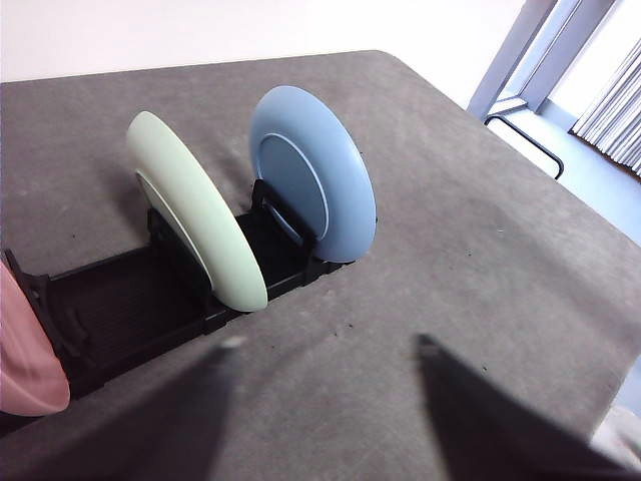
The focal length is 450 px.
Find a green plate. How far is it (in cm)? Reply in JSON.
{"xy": [196, 222], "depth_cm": 32.5}
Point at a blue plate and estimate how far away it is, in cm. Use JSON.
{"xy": [312, 172], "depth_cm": 41.1}
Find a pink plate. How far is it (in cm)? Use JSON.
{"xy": [28, 351], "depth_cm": 33.2}
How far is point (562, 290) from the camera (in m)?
0.68
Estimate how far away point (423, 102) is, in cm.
97.6
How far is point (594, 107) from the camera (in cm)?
315.0
